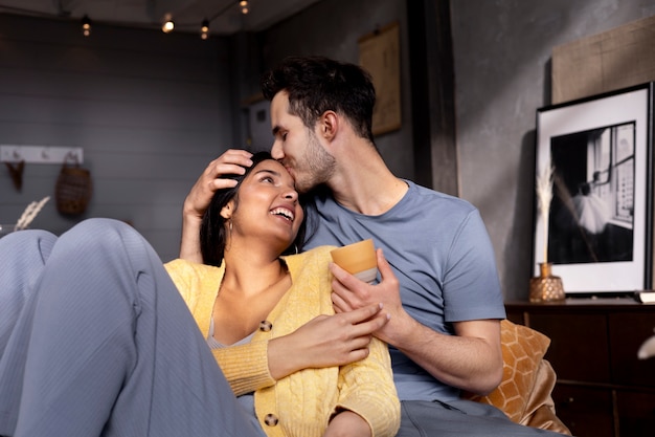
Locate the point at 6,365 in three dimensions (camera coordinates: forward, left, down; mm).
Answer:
(1453, 551, 252)

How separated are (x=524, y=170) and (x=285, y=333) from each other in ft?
9.33

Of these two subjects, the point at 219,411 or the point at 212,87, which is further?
the point at 212,87

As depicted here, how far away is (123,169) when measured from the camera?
7.49 metres

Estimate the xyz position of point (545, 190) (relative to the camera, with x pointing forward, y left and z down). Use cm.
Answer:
(405, -104, -14)

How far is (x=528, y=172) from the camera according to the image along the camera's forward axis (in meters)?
4.46

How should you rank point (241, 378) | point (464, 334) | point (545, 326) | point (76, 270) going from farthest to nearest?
point (545, 326) → point (464, 334) → point (241, 378) → point (76, 270)

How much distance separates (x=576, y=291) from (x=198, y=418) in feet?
9.36

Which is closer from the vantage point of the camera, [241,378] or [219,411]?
[219,411]

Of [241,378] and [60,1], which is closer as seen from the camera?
[241,378]

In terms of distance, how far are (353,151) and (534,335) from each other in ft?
2.56

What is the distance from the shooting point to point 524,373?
2.40 m

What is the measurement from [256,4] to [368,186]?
514 cm

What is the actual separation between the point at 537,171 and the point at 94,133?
4.41 m

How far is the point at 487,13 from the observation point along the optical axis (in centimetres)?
477

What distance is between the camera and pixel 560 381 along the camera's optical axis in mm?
3467

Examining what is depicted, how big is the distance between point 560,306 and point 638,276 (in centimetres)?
46

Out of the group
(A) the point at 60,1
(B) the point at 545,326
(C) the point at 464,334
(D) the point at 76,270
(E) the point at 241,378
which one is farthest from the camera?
(A) the point at 60,1

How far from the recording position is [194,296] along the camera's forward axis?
2.17 metres

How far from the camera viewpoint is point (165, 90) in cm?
770

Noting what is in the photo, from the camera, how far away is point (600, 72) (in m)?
3.95

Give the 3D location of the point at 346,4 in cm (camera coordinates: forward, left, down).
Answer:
(641, -15, -162)

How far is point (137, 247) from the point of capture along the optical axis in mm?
1483
